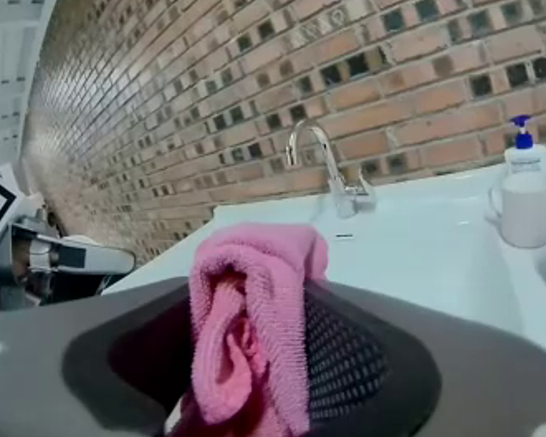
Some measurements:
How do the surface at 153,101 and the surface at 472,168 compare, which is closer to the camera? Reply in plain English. Between the surface at 153,101 and the surface at 472,168, the one that comes first in depth is the surface at 472,168.
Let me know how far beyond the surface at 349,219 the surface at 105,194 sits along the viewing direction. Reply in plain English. From the camera, the surface at 105,194 is more distant than the surface at 349,219 by 97.7 cm.
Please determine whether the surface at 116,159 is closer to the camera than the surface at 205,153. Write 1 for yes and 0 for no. 0
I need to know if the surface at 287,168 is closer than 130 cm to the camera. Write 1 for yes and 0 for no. 1
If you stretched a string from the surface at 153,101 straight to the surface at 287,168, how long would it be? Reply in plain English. The Euclidean distance from the surface at 153,101 to the surface at 287,168 measures 64.0 cm.
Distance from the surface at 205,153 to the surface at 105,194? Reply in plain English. From the surface at 105,194 to the surface at 205,153 it is 121.1 cm.
